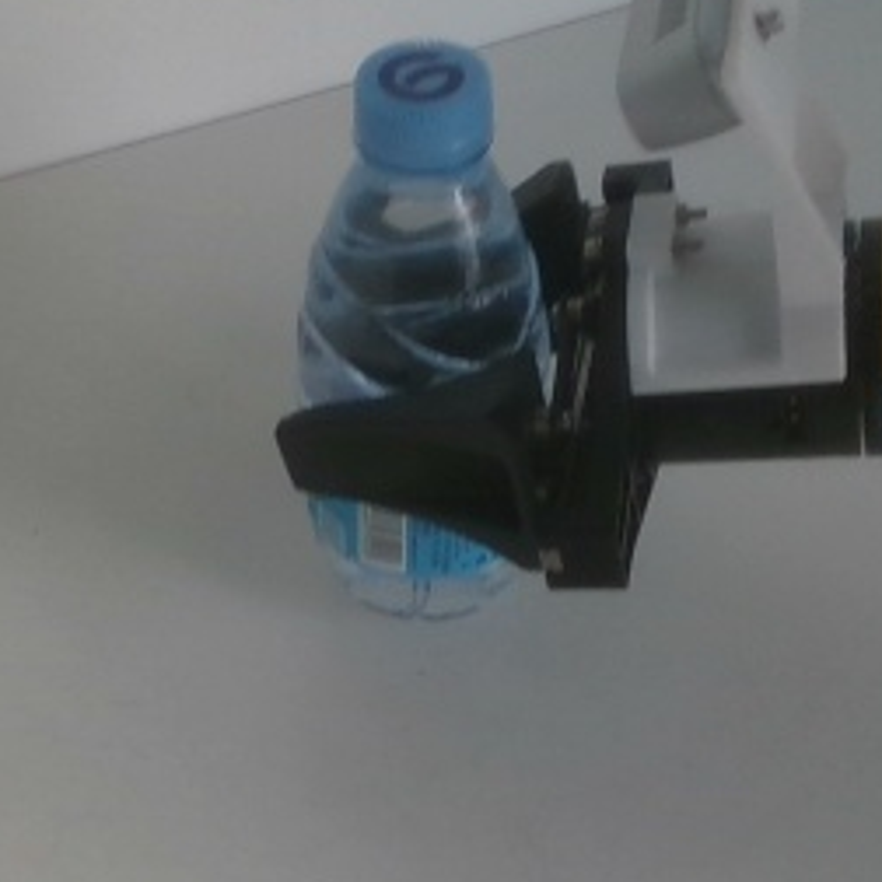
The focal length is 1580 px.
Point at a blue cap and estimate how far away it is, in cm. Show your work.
Location: (421, 82)
Endpoints: (355, 108), (491, 108)
Apparent span = 491 − 355 = 136 px
True span ≈ 3.1 cm
Distance = focal length × true span / apparent span = 1580 × 3.1 / 136 = 36.0 cm
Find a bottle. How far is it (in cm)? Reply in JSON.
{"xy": [421, 306], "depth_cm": 37.0}
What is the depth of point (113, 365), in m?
0.561
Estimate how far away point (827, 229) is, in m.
0.348
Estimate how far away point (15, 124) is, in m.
0.616
